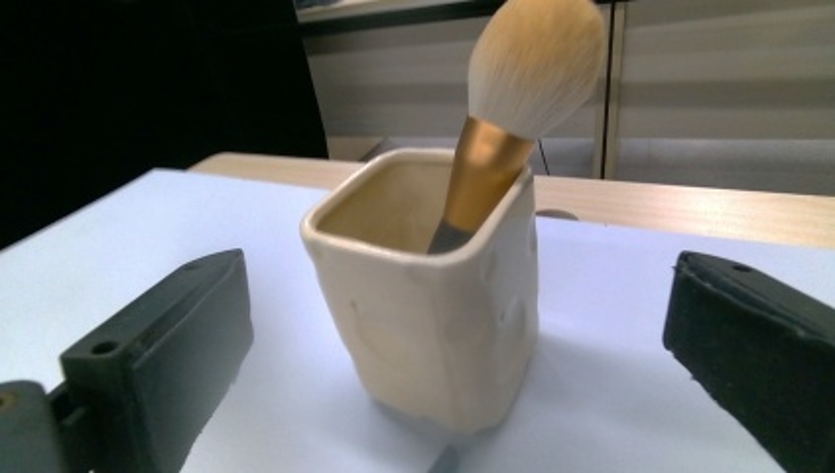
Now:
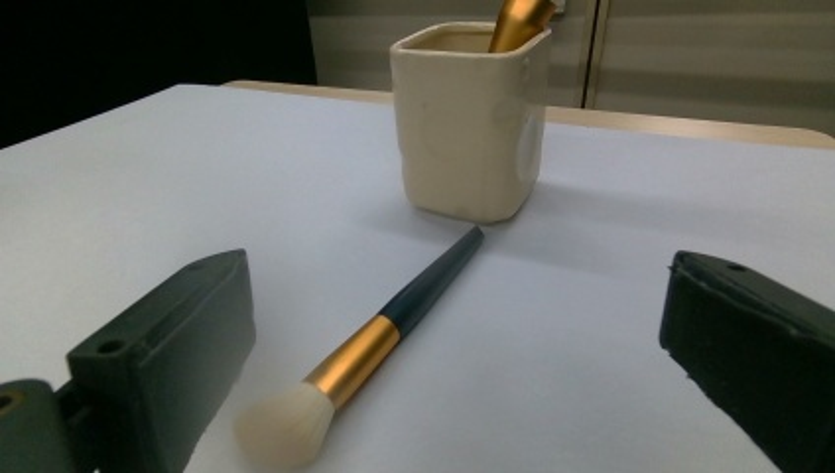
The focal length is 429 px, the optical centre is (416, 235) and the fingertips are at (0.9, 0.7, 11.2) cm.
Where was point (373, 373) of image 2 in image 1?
out of view
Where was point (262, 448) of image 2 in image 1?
out of view
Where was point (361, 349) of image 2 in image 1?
out of view
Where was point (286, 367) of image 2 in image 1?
out of view
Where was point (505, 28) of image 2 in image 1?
[463, 180]
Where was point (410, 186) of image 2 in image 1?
[363, 377]
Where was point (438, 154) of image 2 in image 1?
[386, 358]
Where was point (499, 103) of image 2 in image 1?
[451, 320]
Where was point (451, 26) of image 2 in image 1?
[400, 155]
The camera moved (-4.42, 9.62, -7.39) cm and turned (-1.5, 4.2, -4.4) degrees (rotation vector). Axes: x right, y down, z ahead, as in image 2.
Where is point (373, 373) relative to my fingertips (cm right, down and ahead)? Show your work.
Same point in image 1: out of view, so can't triangulate
Estimated depth ≈ 19.3 cm
Right of the camera = (x − centre x) × depth ÷ focal length = (373 − 416) × 19.3 ÷ 429 = -1.9 cm
Down from the camera = (y − centre y) × depth ÷ focal length = (373 − 235) × 19.3 ÷ 429 = 6.2 cm
Offset = (right, down, depth) − fingertips = (-1.9, 6.2, 19.3) − (0.9, 0.7, 11.2) = (-2.8, 5.5, 8.1) cm
Between the fingers? no
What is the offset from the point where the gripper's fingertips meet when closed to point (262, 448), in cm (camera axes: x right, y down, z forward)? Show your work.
Same point in image 1: out of view, so can't triangulate
Estimated depth ≈ 15.5 cm
Right of the camera = (x − centre x) × depth ÷ focal length = (262 − 416) × 15.5 ÷ 429 = -5.6 cm
Down from the camera = (y − centre y) × depth ÷ focal length = (448 − 235) × 15.5 ÷ 429 = 7.7 cm
Offset = (right, down, depth) − fingertips = (-5.6, 7.7, 15.5) − (0.9, 0.7, 11.2) = (-6.5, 7.0, 4.3) cm
Between the fingers? no
